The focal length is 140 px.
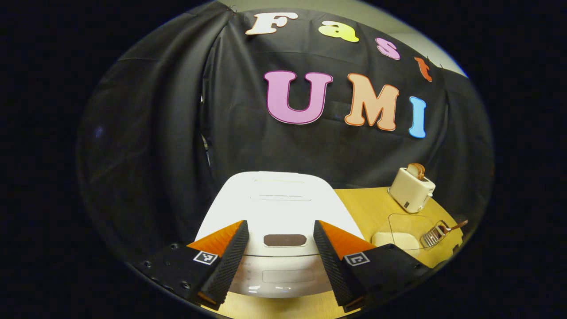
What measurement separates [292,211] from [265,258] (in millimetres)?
104

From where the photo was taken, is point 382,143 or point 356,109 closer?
point 356,109

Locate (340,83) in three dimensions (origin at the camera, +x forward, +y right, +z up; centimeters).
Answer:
(49.7, 25.6, 40.0)

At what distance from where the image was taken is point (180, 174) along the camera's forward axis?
0.470 metres

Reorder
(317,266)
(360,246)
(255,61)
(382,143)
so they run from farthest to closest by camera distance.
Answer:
(382,143) → (255,61) → (317,266) → (360,246)

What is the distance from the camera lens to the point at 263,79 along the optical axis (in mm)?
538

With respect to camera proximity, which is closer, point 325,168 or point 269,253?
point 269,253

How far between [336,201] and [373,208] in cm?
39.7

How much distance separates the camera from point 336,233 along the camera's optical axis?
115mm

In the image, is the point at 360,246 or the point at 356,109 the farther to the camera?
the point at 356,109

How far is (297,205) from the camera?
0.232 m

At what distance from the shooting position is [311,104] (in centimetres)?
55.6

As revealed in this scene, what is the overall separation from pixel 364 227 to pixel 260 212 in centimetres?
41.2

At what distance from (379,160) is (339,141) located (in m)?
0.280

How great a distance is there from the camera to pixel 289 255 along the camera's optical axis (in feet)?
0.427

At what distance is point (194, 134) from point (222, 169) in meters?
0.223

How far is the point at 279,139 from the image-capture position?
62.8 cm

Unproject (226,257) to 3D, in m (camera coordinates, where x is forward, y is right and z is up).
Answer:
(0.074, -0.041, -0.077)

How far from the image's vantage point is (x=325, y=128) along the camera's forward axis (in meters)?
0.599

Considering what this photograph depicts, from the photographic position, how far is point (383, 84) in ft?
1.509

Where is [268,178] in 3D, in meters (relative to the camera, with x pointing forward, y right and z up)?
(0.314, -0.033, -0.041)

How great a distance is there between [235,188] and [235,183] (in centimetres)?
2.4

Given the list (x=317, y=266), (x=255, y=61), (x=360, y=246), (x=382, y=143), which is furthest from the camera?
(x=382, y=143)
